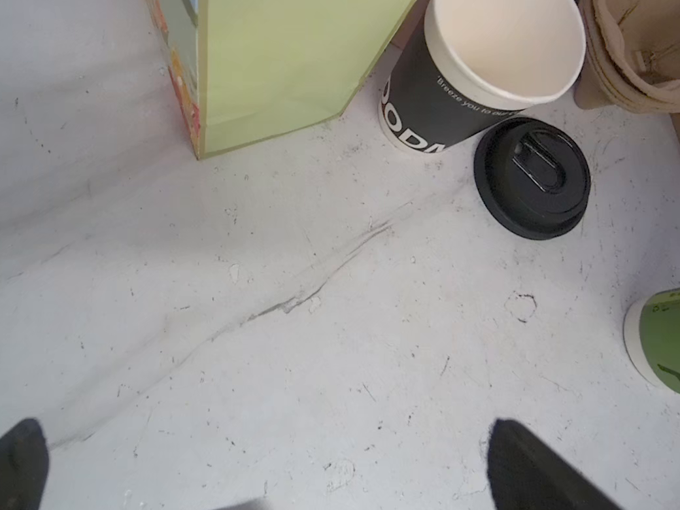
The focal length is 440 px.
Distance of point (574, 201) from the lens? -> Estimated at 34.7cm.
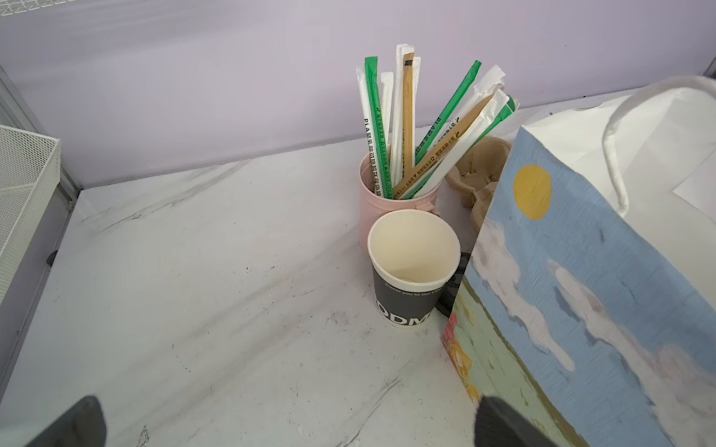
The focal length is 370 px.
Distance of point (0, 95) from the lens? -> Estimated at 45.5cm.
